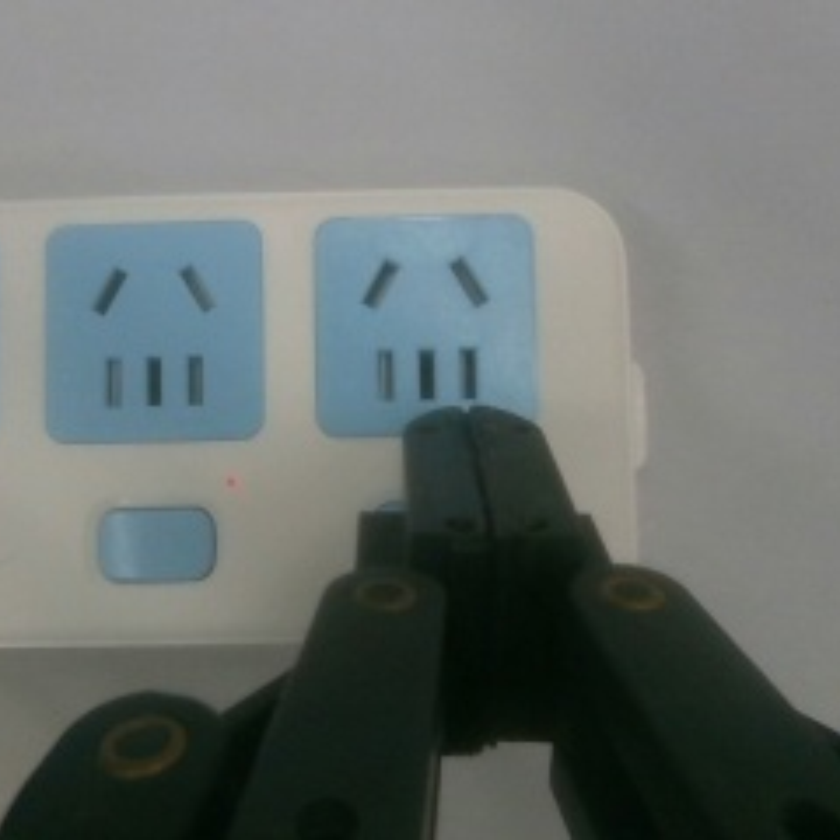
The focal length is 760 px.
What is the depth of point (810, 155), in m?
0.150
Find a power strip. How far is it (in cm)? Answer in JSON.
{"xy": [36, 411], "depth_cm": 11.7}
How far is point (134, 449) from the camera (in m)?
0.117
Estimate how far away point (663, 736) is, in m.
0.054
